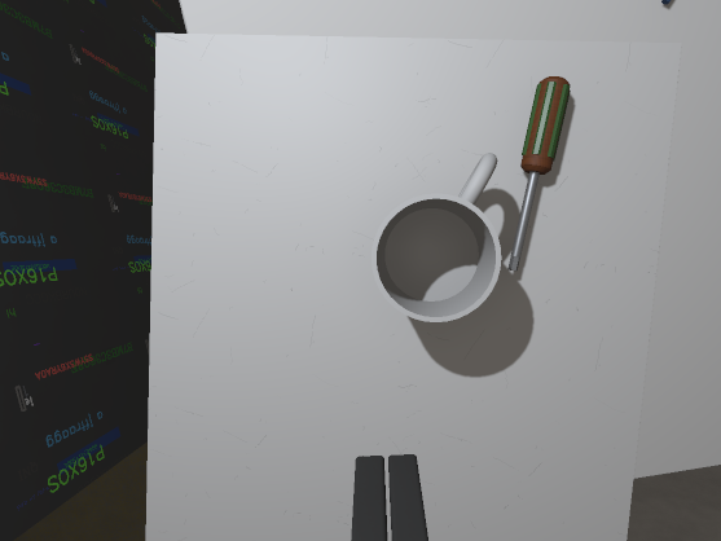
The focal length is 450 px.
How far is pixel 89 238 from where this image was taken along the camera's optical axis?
0.715m

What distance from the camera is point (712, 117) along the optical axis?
30.4 centimetres

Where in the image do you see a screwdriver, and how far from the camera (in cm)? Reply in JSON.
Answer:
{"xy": [540, 148], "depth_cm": 29.9}

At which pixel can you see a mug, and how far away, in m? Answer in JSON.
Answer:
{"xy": [439, 253], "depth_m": 0.328}

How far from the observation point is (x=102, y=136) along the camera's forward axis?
80.5 centimetres

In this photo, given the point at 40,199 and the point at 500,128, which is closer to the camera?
the point at 500,128

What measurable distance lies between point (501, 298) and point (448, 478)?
0.143 m

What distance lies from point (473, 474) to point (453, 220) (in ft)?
0.629

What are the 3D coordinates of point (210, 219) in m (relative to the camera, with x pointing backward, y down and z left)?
(-0.352, -0.039, 0.115)

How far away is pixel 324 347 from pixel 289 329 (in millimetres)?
30

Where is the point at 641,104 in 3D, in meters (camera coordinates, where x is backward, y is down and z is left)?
(-0.309, -0.115, -0.194)

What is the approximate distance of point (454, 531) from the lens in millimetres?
343

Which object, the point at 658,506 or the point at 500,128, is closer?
the point at 500,128

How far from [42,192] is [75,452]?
35.6 cm

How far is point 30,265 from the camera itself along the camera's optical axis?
59.7cm

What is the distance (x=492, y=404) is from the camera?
33.4 centimetres

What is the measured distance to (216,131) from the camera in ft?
1.140

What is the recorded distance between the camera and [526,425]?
332 millimetres
